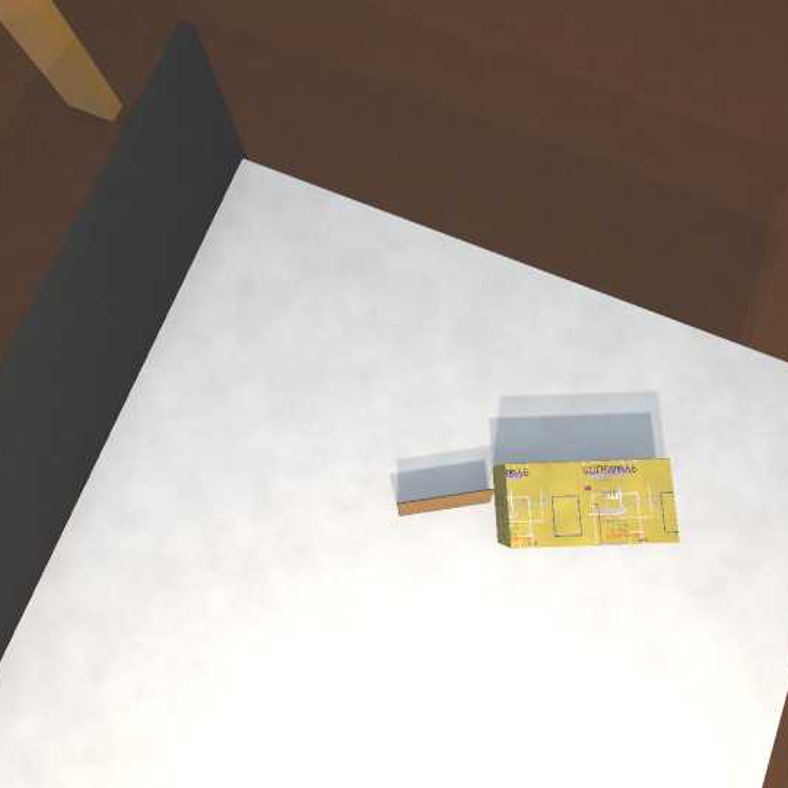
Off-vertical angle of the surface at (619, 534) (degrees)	90
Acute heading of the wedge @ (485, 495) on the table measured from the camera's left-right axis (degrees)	9
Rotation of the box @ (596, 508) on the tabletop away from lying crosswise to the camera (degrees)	2
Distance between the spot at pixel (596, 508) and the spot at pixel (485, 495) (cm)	15
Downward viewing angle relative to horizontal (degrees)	80
